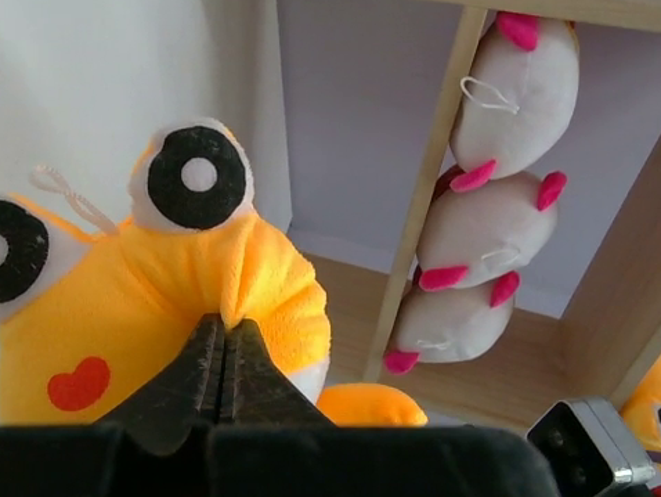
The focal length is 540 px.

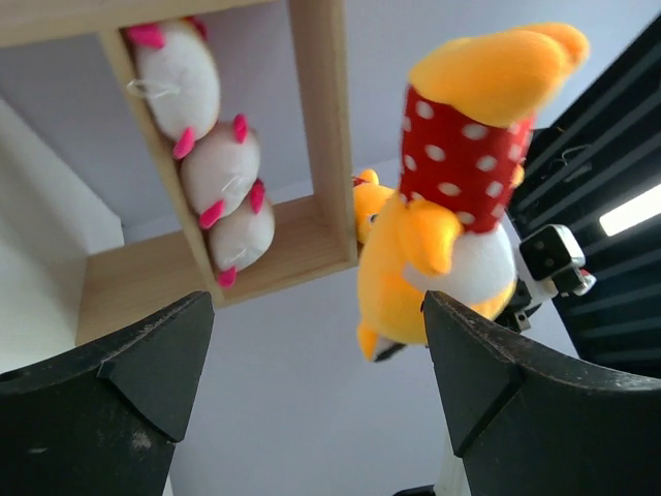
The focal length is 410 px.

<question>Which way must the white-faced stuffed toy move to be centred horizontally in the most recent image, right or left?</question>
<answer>right</answer>
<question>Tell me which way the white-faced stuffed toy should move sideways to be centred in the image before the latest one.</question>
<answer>left</answer>
